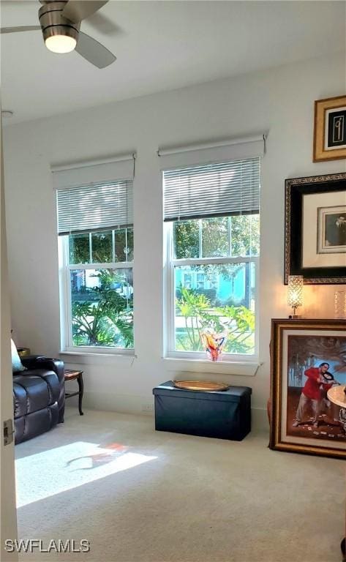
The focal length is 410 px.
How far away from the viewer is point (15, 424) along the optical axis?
3.21 meters

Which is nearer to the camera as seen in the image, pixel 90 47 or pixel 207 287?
pixel 90 47

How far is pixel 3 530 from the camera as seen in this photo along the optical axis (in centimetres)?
111

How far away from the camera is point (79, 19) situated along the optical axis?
82.9 inches

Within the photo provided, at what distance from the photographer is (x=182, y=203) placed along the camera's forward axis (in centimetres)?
383

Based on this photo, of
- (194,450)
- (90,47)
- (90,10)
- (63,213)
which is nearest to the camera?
(90,10)

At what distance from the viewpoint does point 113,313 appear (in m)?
4.27

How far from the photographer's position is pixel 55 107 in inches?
163

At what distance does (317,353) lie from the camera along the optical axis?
3.07m

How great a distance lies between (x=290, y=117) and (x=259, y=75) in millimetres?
455

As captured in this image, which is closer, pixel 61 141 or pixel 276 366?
pixel 276 366

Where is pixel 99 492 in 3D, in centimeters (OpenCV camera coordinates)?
(-44, 127, 248)

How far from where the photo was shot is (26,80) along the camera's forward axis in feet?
11.5

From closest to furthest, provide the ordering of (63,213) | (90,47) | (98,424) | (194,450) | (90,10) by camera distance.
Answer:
1. (90,10)
2. (90,47)
3. (194,450)
4. (98,424)
5. (63,213)

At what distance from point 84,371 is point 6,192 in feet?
7.23

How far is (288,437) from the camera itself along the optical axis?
306 centimetres

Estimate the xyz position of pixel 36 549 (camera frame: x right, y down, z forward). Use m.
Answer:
(-0.65, 1.28, 1.98)

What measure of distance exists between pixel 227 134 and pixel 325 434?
2.54 metres

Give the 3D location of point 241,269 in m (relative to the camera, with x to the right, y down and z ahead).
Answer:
(0.61, -0.10, 3.69)

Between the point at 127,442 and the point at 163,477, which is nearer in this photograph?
the point at 163,477

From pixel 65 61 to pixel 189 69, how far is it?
0.98 metres

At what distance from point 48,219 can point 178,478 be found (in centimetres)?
300

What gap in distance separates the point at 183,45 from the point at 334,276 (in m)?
2.05
